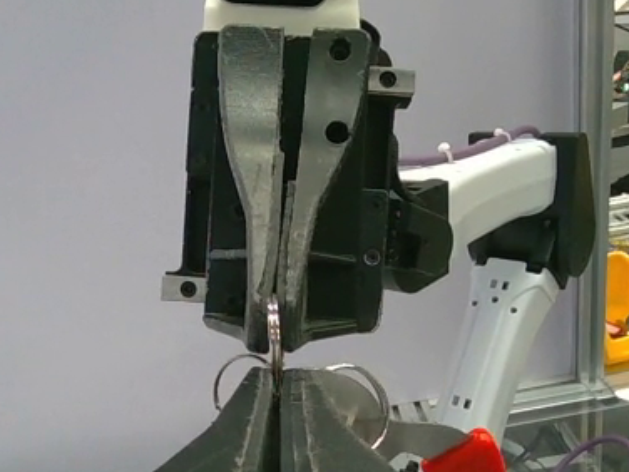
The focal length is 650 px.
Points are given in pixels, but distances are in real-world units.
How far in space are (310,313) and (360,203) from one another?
0.04 metres

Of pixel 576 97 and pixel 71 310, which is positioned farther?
pixel 71 310

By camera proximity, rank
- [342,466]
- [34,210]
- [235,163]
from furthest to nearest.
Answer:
[34,210], [235,163], [342,466]

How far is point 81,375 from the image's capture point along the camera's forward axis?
80.3 centimetres

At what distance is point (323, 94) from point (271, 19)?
0.04m

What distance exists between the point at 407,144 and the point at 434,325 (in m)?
0.24

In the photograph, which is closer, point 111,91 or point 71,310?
point 111,91

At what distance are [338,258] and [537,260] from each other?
360 mm

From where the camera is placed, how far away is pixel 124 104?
2.303 feet

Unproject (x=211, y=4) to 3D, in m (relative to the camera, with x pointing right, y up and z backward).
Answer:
(-0.036, 0.080, -0.233)

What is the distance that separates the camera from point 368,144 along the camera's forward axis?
9.58 inches

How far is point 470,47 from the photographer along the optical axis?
707mm

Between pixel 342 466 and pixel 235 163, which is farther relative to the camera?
pixel 235 163

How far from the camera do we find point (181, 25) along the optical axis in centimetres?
68.2

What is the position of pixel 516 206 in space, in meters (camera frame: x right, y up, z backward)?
(0.147, 0.020, -0.485)

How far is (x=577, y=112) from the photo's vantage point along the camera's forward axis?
2.367ft

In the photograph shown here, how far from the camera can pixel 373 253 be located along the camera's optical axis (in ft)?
0.74

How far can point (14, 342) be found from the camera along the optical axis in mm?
781

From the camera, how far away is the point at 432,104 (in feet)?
2.37

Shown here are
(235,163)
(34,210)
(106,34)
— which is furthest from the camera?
(34,210)

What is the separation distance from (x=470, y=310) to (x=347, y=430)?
46.6cm

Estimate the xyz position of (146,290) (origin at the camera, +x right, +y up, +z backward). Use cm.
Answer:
(-20.3, -6.6, -77.4)

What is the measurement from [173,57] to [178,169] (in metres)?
0.12
